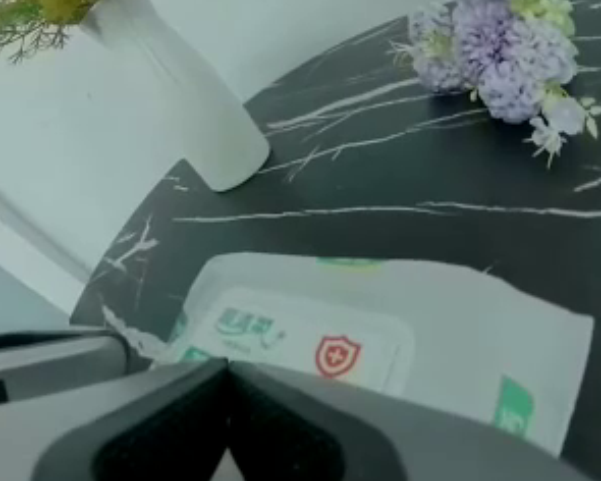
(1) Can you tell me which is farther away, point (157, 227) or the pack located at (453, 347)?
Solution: point (157, 227)
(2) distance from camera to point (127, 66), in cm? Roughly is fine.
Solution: 24
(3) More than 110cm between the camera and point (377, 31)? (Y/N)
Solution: N
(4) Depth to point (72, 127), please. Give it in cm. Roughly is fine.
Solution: 44
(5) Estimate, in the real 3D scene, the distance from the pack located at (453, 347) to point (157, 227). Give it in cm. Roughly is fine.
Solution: 37
